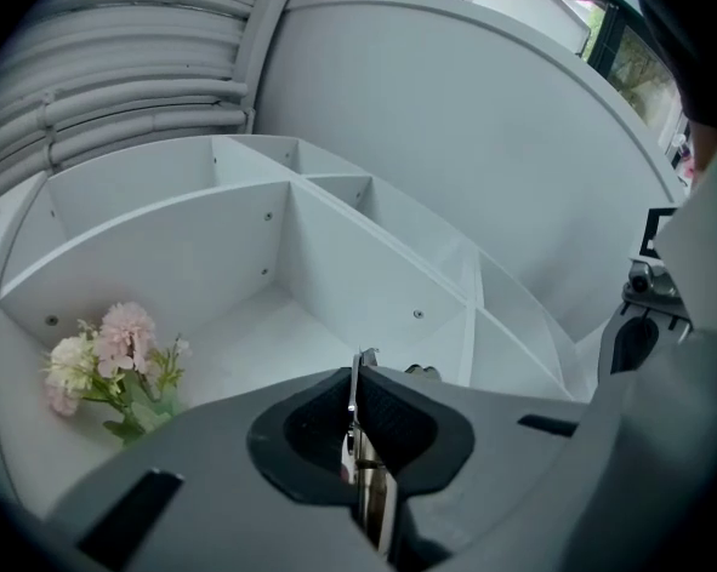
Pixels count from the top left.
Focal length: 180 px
### Estimate the depth separation of pixel 380,335 relative to pixel 419,305. Use cm.
7 cm

### Guess how far pixel 428,170 is from the lens. Use cm.
67 cm

### How far away from the viewer does pixel 491,221 sit? Use cm.
65 cm

